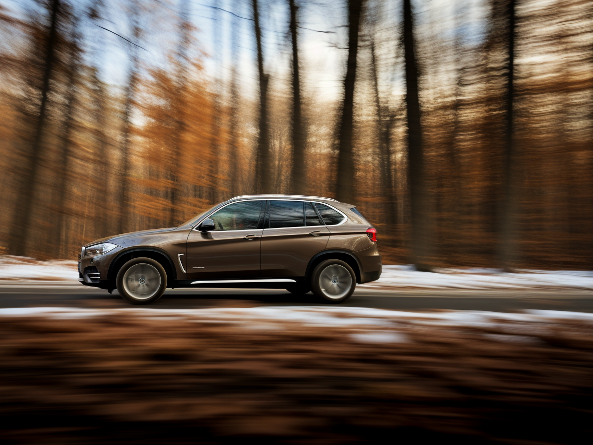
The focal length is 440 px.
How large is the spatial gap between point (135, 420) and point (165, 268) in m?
4.87

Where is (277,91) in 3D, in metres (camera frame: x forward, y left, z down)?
(15.91, 0.68, -4.71)

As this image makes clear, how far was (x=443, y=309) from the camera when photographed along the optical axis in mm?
6634

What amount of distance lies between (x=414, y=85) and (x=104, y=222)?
14.9 m

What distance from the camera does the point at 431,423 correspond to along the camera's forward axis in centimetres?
235

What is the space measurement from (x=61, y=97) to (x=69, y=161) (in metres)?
2.47

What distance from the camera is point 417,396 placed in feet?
8.98

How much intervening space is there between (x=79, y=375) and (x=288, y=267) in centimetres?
445

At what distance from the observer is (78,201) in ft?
64.2

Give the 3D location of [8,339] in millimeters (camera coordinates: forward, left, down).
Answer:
(3688, 2399, 978)

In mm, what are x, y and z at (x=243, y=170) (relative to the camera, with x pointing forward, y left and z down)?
(22586, 2713, -2651)

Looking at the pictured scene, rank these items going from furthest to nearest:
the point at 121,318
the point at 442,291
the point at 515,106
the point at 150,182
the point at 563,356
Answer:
the point at 150,182
the point at 515,106
the point at 442,291
the point at 121,318
the point at 563,356

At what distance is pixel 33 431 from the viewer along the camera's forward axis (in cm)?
217

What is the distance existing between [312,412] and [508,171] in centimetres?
1296

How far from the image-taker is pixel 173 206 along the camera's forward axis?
20047 millimetres

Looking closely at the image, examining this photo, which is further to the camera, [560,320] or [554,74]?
[554,74]

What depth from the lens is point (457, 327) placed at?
475 cm

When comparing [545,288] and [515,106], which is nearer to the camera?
[545,288]

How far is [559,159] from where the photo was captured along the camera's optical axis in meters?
16.1

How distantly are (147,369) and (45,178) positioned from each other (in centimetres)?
1524

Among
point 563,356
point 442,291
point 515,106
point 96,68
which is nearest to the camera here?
point 563,356

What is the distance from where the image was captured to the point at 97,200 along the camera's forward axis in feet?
65.6

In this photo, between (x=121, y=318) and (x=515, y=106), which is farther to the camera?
(x=515, y=106)
